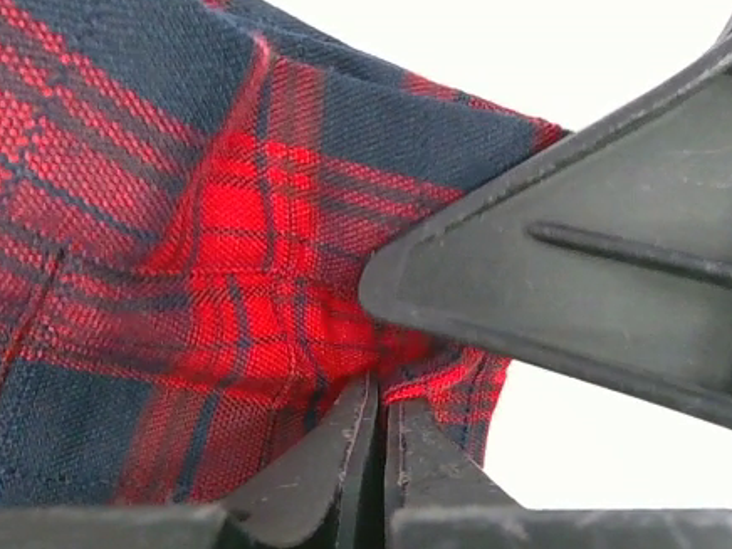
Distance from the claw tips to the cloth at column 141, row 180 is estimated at 6.9 cm.
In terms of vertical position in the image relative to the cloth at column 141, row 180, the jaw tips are further down.
